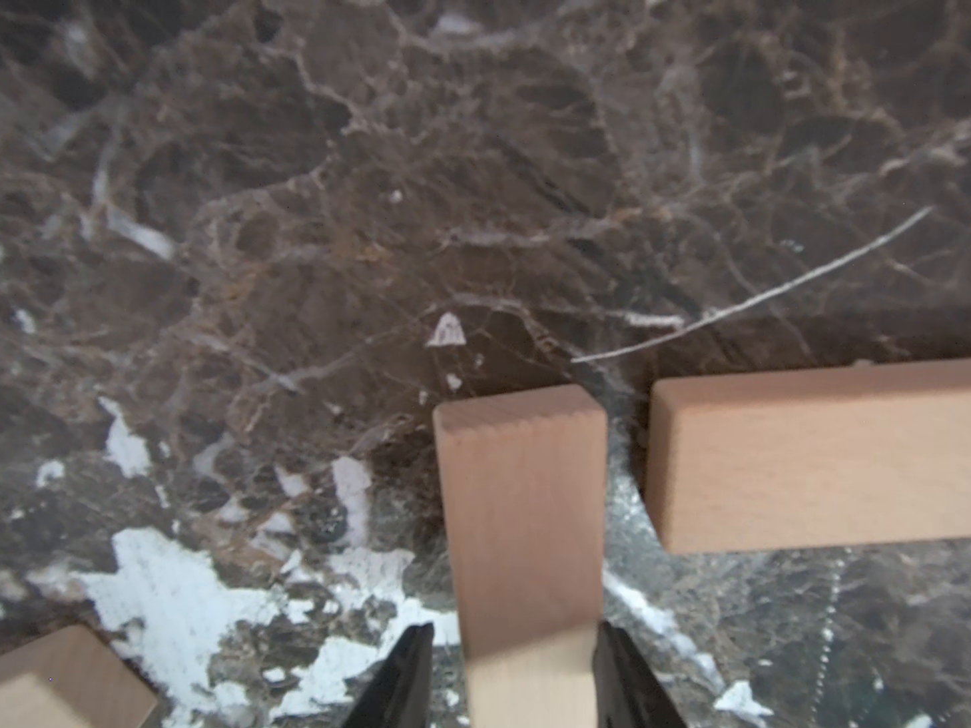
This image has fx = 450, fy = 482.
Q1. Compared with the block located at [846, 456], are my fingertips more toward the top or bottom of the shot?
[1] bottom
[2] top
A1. [1]

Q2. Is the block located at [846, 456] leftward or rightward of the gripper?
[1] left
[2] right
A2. [2]

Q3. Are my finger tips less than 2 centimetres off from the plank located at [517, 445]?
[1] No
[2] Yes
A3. [1]

